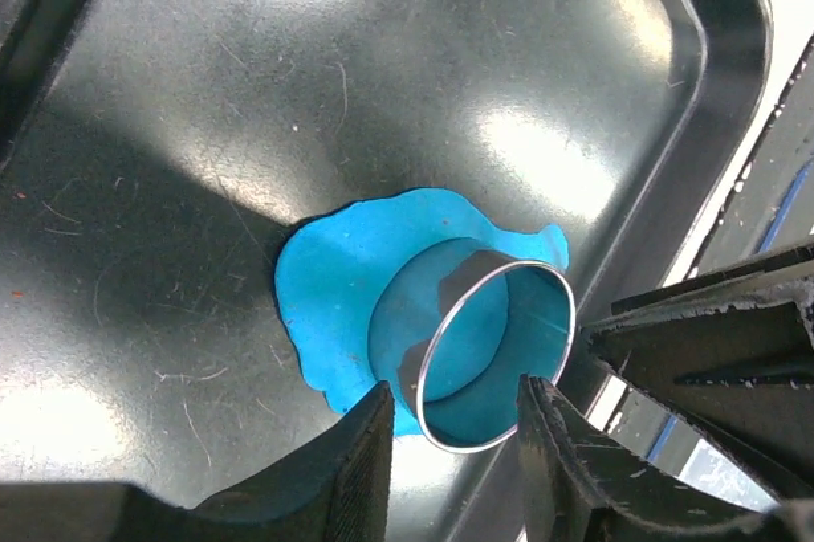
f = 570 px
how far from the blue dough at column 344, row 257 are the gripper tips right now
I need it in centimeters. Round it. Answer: ~6 centimeters
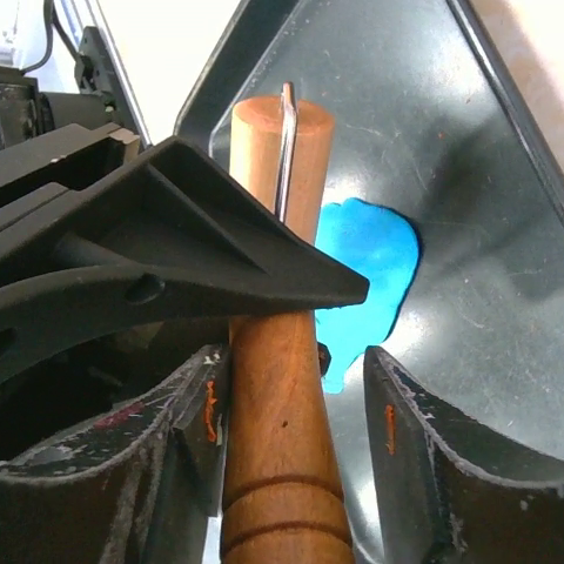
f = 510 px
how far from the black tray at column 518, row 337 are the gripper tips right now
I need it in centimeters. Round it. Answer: ~12 centimeters
